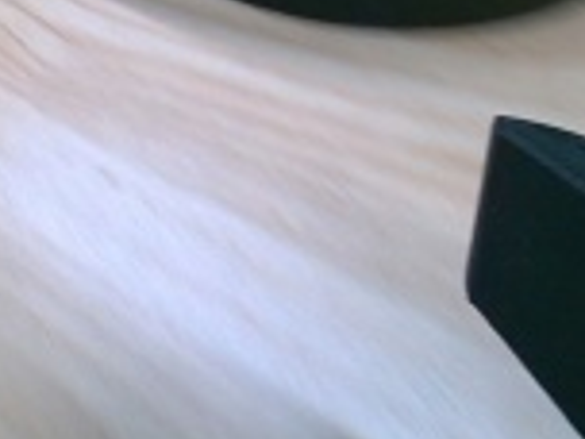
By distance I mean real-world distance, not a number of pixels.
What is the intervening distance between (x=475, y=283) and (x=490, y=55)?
8.4 cm

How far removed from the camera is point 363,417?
13.2cm

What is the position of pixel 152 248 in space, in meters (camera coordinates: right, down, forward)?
(-0.024, 0.005, 0.142)

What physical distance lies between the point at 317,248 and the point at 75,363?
0.045m

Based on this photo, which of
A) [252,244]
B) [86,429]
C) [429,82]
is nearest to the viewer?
[86,429]

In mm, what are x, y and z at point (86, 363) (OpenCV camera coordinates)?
(-32, 23, 129)

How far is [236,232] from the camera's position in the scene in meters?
0.146

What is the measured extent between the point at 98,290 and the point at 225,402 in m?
0.027

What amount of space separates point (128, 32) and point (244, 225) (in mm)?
52

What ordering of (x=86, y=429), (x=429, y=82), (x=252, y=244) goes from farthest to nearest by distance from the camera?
(x=429, y=82), (x=252, y=244), (x=86, y=429)

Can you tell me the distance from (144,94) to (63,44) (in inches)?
0.86

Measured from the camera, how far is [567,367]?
0.091 metres

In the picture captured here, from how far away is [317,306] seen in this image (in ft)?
0.462

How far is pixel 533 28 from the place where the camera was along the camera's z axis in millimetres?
182

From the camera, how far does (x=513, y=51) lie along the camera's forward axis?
17.8 cm

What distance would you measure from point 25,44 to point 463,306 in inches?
3.82

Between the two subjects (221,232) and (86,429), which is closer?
(86,429)

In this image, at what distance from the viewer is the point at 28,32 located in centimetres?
16.6

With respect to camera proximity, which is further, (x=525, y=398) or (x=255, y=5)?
(x=255, y=5)

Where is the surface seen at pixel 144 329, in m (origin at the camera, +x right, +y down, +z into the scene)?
(-0.024, 0.018, 0.134)

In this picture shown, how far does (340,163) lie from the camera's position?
157mm

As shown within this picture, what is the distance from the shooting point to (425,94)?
16.9 cm

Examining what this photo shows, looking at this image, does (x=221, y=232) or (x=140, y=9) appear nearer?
(x=221, y=232)
